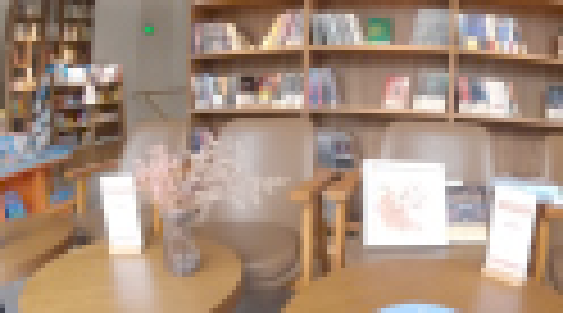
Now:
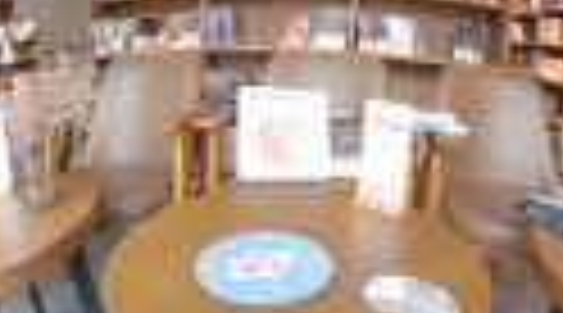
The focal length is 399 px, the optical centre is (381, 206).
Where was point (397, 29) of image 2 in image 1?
[493, 91]
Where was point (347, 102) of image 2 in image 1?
[459, 171]
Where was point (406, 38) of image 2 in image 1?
[502, 99]
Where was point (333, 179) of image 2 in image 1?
[451, 245]
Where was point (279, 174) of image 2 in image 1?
[401, 240]
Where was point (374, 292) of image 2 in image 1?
out of view
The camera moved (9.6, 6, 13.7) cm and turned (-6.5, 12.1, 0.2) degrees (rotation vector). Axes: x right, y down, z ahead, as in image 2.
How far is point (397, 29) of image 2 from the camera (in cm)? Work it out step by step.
Match in image 1: (493, 91)
Lens distortion: too large to triangulate
Depth by eye: about 204.1 cm
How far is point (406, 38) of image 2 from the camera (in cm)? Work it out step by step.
Match in image 1: (502, 99)
Lens distortion: too large to triangulate
Depth by eye: about 206.0 cm
